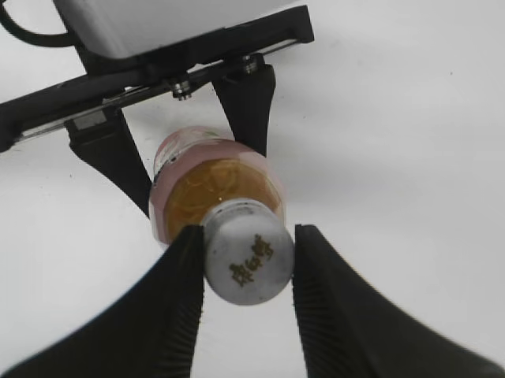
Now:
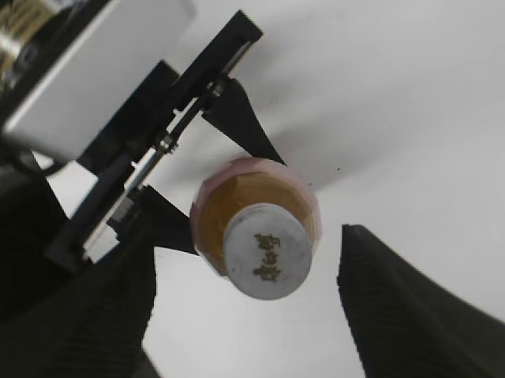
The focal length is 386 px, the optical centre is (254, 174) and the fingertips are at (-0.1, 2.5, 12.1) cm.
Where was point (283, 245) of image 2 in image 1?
[272, 260]
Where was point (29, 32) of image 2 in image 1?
out of view
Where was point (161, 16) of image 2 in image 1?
out of view
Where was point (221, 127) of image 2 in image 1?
[224, 100]
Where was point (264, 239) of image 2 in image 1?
[260, 243]
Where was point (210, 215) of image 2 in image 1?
[188, 186]
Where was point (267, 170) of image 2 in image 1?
[262, 168]
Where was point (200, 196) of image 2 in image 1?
[179, 159]
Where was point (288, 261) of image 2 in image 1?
[264, 277]
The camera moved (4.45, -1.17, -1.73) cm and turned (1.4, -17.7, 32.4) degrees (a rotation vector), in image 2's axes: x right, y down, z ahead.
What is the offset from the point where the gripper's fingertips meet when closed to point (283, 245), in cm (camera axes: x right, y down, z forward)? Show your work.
Match in image 1: (272, 260)
Lens distortion: small
With the camera's turn undone = (272, 260) rotated by (-1.4, 17.7, -32.4) degrees = (443, 217)
Parallax in x = 443 - 283 = 160 px
Pixels from centre = 443 - 254 = 189 px
Depth = (focal length * move right - pixels from centre * move ahead) / parallax = (386 * 4.45 - 189 * (-1.73)) / 160 = (1717.7 - (-326.97)) / 160 = 2044.67 / 160 = 12.8 cm
Right of the camera = (x - centre x) * depth / focal length = (283 - 254) * 12.8 / 386 = 1.0 cm
Down from the camera = (y - centre y) * depth / focal length = (245 - 174) * 12.8 / 386 = 2.4 cm
Offset = (right, down, depth) - fingertips = (1.0, 2.4, 12.8) - (-0.1, 2.5, 12.1) = (1.1, -0.1, 0.7) cm
Would the fingertips close on that exact spot? maybe
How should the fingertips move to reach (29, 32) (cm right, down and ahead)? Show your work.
Match in image 1: out of view, so can't triangulate
Depth: about 13.4 cm
Right of the camera = (x - centre x) * depth / focal length = (29 - 254) * 13.4 / 386 = -7.8 cm
Down from the camera = (y - centre y) * depth / focal length = (32 - 174) * 13.4 / 386 = -4.9 cm
Offset = (right, down, depth) - fingertips = (-7.8, -4.9, 13.4) - (-0.1, 2.5, 12.1) = (-7.7, -7.4, 1.3) cm
Would the fingertips close on that exact spot? no
